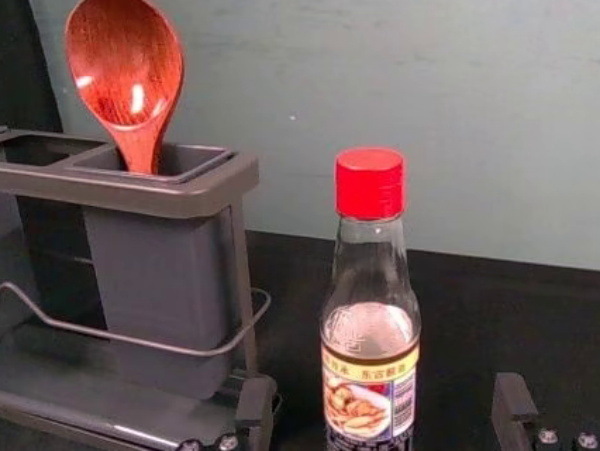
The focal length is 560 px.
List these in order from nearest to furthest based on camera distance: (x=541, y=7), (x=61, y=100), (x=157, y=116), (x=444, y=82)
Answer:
(x=157, y=116)
(x=541, y=7)
(x=444, y=82)
(x=61, y=100)

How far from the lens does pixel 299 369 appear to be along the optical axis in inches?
15.27

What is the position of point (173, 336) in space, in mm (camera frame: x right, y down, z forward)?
(-60, 52, 274)

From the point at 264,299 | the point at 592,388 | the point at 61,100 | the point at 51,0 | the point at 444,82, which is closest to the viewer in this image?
the point at 592,388

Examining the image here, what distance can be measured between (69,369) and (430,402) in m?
0.231

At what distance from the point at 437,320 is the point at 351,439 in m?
0.177

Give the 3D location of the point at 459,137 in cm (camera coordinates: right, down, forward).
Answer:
(22.4, -12.3, 75.5)

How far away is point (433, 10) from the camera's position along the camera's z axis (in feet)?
2.285

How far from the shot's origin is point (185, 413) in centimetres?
32.4

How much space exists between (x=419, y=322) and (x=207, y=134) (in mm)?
692

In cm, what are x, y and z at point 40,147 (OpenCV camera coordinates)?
(-14.7, -4.5, 32.3)

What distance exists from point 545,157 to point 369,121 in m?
0.249

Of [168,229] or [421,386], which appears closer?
[168,229]

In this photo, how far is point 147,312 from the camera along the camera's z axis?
0.275m

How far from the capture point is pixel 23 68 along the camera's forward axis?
886mm

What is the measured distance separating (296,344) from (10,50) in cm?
73.5

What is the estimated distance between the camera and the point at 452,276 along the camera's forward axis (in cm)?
47.3

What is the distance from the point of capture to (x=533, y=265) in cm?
47.9

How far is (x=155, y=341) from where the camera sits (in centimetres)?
27.5

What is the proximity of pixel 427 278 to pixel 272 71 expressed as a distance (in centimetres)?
45.5

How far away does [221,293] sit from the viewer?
0.272m

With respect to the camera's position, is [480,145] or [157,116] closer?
[157,116]

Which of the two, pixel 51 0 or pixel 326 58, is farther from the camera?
pixel 51 0
